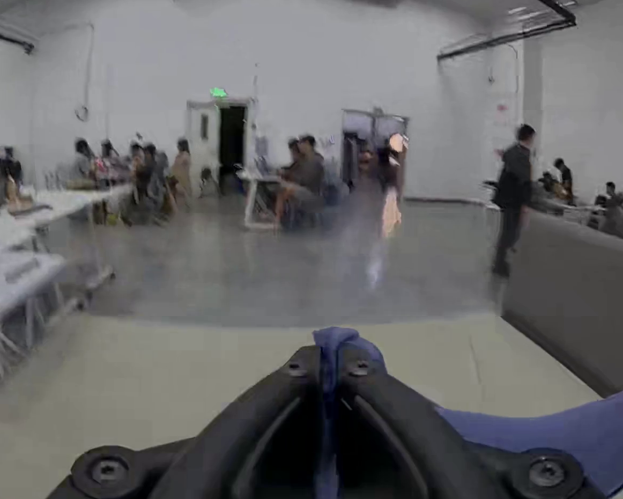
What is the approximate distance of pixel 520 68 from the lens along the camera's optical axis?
5373mm

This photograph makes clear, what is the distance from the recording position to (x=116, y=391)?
2.464ft

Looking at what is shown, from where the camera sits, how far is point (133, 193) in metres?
3.86

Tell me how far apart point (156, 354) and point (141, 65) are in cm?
702.7

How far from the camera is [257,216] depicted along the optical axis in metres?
4.58

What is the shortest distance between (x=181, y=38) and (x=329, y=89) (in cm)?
361.3

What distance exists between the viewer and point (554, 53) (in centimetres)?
475.4

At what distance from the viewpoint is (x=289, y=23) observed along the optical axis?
552.4 centimetres

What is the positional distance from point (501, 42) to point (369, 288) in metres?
5.51

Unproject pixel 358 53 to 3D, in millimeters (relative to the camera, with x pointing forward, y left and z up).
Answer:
(5962, -1055, 4469)

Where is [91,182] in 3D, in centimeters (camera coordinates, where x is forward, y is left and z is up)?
(362.4, 319.2, 86.7)

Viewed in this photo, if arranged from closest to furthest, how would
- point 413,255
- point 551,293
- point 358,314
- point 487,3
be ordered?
point 551,293 < point 358,314 < point 413,255 < point 487,3

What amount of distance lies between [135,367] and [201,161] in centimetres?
621.2

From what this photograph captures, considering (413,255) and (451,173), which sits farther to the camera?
(451,173)

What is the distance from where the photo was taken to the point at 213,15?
5197 mm

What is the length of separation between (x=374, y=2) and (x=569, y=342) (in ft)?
14.25

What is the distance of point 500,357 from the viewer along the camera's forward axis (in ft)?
3.21

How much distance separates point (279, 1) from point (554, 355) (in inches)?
298.70

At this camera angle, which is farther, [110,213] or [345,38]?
[345,38]

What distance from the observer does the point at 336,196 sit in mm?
6025

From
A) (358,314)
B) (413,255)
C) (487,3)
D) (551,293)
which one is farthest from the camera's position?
(487,3)

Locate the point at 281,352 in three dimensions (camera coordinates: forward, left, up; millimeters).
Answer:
(1055, 107, -368)

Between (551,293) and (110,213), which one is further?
(110,213)
